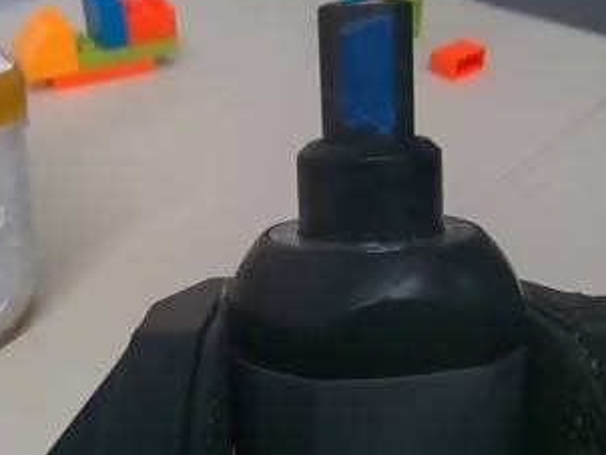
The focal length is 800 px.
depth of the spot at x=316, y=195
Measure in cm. The camera is 8.2 cm from the spot at x=316, y=195.
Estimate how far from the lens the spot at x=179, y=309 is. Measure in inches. 3.5 in or so.
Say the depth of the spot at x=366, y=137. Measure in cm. 7.6 cm or so.
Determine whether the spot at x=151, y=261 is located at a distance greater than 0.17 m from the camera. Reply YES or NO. YES
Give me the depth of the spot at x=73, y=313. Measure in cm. 29.6 cm.
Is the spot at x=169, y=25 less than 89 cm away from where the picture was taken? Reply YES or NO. YES
